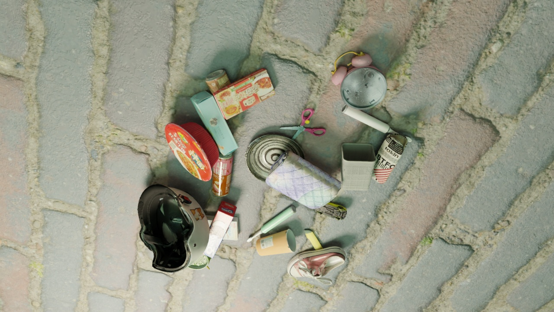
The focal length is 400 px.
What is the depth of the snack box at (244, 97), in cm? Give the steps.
Edge pixels: (218, 107), (271, 80)
Actual span ≈ 15.4 cm
Span in pixels = √((271 - 218)² + (107 - 80)²) = 59 px
Depth = focal length · actual span / span in pixels = 400 · 15.4 / 59 = 104.4 cm
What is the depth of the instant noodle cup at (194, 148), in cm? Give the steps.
Edge pixels: (168, 123), (209, 180)
Actual span ≈ 19.8 cm
Span in pixels = √((209 - 168)² + (180 - 123)²) = 70 px
Depth = focal length · actual span / span in pixels = 400 · 19.8 / 70 = 113.1 cm
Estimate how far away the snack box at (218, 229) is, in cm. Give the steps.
Edge pixels: (230, 203), (206, 256)
Actual span ≈ 18.9 cm
Span in pixels = √((230 - 206)² + (256 - 203)²) = 58 px
Depth = focal length · actual span / span in pixels = 400 · 18.9 / 58 = 130.3 cm
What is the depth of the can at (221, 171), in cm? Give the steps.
Edge pixels: (221, 153), (219, 196)
Actual span ≈ 13.0 cm
Span in pixels = √((221 - 219)² + (196 - 153)²) = 43 px
Depth = focal length · actual span / span in pixels = 400 · 13.0 / 43 = 120.9 cm
